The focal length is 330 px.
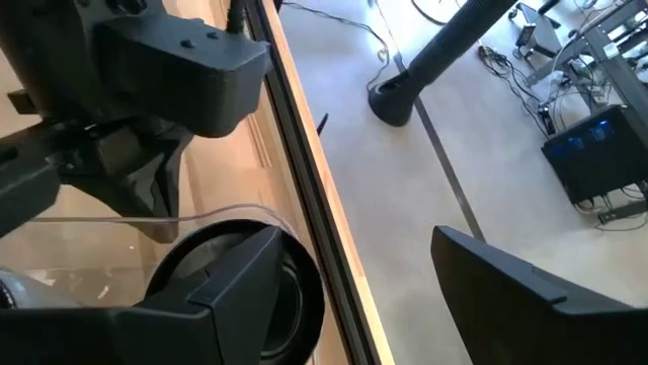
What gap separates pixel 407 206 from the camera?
152.5cm

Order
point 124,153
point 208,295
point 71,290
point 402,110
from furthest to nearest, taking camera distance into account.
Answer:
point 402,110
point 71,290
point 124,153
point 208,295

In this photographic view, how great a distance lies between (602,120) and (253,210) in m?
2.484

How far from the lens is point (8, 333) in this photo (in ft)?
0.112

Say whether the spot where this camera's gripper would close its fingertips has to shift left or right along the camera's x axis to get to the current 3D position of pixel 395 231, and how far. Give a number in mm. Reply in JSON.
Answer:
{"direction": "right", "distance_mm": 276}

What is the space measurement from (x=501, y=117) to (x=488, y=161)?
493mm

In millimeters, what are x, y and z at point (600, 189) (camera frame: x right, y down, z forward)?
(1717, 44, 2056)

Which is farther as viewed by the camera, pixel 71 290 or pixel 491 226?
pixel 491 226

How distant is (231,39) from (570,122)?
293.7cm

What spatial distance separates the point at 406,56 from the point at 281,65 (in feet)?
6.156

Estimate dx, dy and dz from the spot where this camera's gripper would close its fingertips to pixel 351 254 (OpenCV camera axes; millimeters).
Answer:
(10, 49, 195)

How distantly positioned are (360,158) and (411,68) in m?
0.479

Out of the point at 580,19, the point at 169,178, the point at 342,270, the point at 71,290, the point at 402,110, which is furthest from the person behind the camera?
the point at 580,19

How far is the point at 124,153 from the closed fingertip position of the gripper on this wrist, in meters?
0.118

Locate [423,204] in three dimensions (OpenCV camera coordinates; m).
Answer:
(0.452, 0.106, 1.578)

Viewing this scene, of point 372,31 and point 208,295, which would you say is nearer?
point 208,295

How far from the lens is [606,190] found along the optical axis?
202.8cm

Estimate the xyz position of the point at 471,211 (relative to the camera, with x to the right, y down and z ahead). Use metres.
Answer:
(0.738, 0.152, 1.707)

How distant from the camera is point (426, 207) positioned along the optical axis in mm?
1579

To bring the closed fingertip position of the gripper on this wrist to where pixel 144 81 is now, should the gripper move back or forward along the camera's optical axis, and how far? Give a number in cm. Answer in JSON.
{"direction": "forward", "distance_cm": 1.9}

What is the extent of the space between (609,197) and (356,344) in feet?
8.699

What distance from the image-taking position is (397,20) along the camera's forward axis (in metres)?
2.167

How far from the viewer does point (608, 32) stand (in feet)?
7.264

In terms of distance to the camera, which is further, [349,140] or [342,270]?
[349,140]

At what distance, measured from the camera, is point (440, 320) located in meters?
1.345

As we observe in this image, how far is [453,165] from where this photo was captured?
179.8 centimetres

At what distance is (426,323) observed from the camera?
1311 mm
